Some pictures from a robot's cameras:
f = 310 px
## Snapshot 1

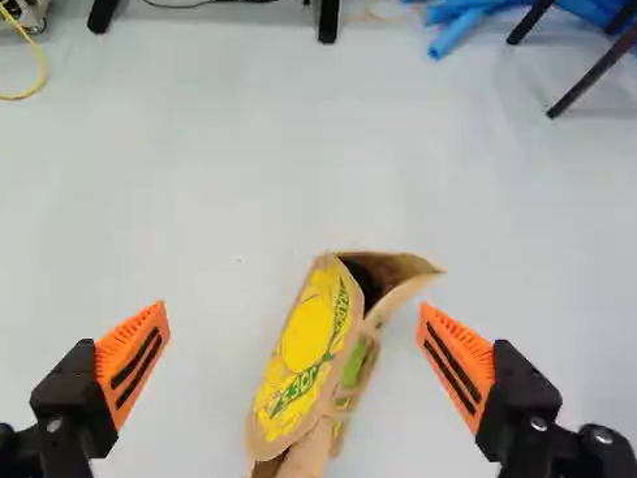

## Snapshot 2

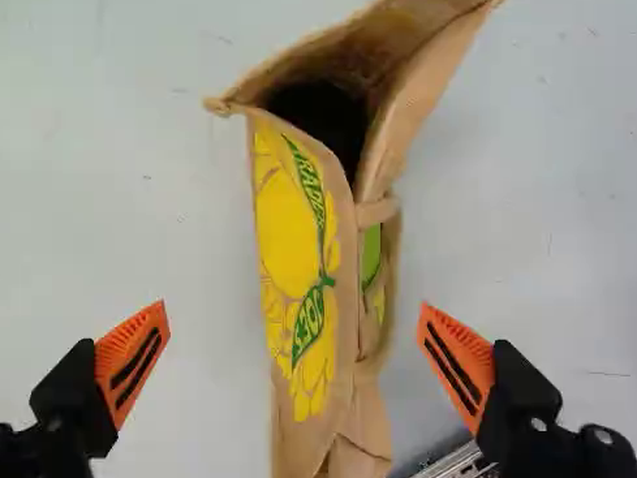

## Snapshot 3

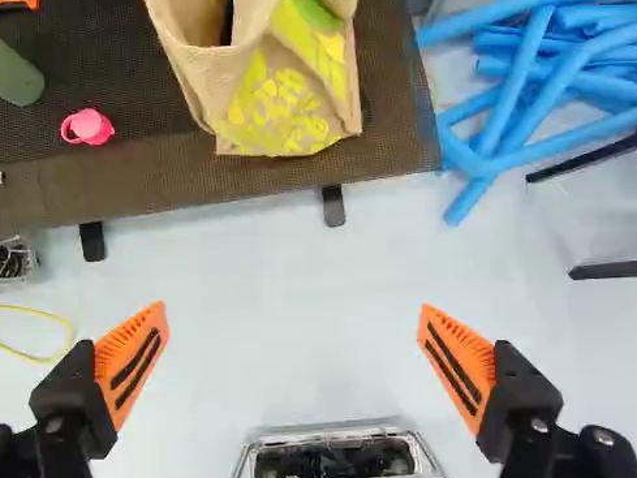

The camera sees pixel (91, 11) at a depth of 19.1 in.
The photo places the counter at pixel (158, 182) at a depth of 18.2 in.
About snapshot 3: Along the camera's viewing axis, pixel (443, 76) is 45.5 in out.
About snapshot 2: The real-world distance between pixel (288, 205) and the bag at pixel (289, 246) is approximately 2.2 in.
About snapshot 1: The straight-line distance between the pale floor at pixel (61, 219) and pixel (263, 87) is 29.6 in.
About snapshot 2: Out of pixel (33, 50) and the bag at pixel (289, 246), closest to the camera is the bag at pixel (289, 246).
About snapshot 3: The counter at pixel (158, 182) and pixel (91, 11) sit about 12.4 in from each other.
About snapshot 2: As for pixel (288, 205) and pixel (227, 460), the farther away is pixel (227, 460).
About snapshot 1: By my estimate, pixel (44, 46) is 42.3 in from the camera.
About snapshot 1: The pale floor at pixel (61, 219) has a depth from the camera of 33.0 in.
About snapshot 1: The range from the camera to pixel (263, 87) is 42.0 in.
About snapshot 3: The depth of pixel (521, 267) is 44.2 in.
